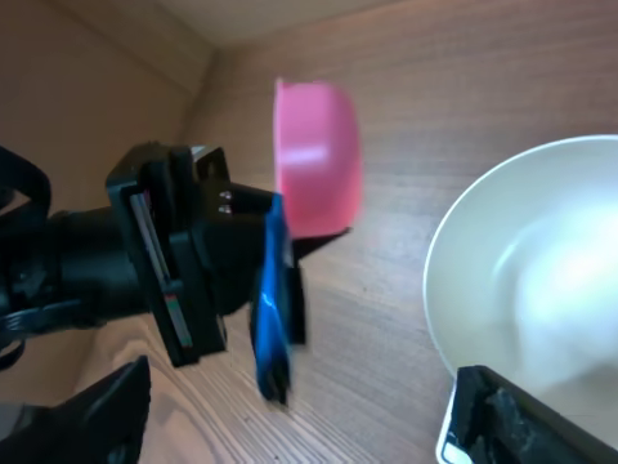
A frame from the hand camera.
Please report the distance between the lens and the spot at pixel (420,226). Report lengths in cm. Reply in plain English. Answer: The distance from the camera to the spot at pixel (420,226) is 41.2 cm.
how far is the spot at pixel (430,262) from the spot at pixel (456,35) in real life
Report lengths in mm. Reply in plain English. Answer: Between the spot at pixel (456,35) and the spot at pixel (430,262), the distance is 310 mm.
